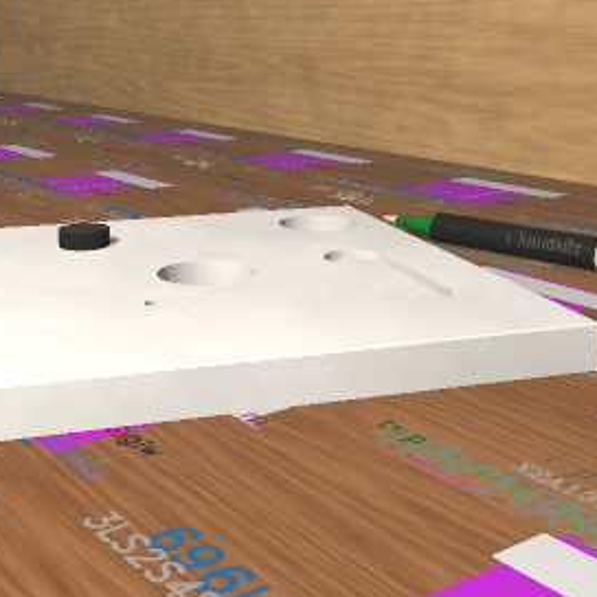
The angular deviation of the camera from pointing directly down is 74 deg.
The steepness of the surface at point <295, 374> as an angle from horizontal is 90 deg.
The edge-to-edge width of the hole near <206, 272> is 34 millimeters.
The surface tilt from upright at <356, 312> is 90 deg.
